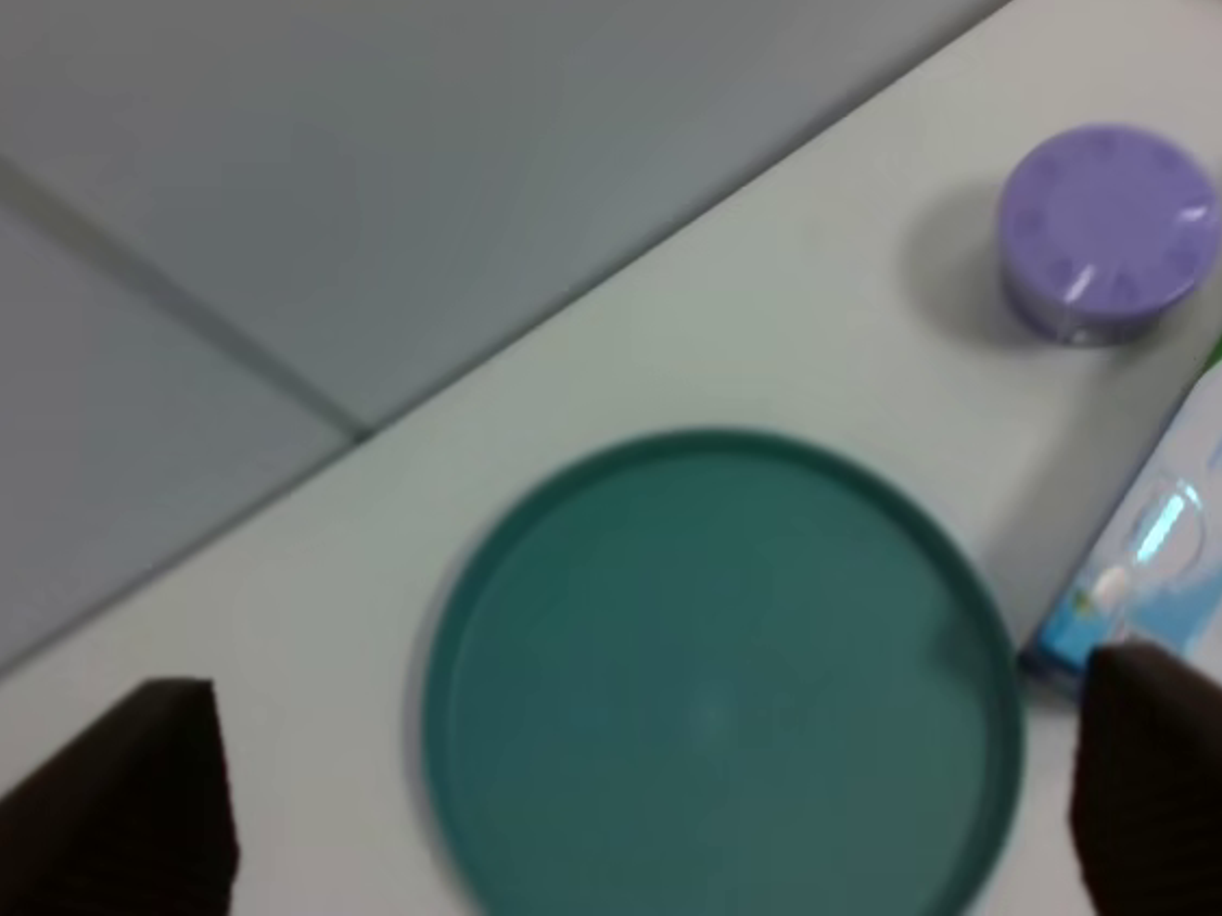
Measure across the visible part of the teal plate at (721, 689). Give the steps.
Actual size ≈ 19.9 cm
Opposite edges: (428, 673), (1014, 673)
Apparent size = 1014 - 428 = 586 px
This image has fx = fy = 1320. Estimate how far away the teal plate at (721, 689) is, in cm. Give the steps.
Depth = focal length * actual size / apparent size = 1320 * 19.9 / 586 = 44.8 cm
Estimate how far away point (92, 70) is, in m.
0.32
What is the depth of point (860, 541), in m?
0.46
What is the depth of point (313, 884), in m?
0.47
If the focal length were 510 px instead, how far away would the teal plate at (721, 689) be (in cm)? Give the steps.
Depth = focal length * actual size / apparent size = 510 * 19.9 / 586 = 17.3 cm
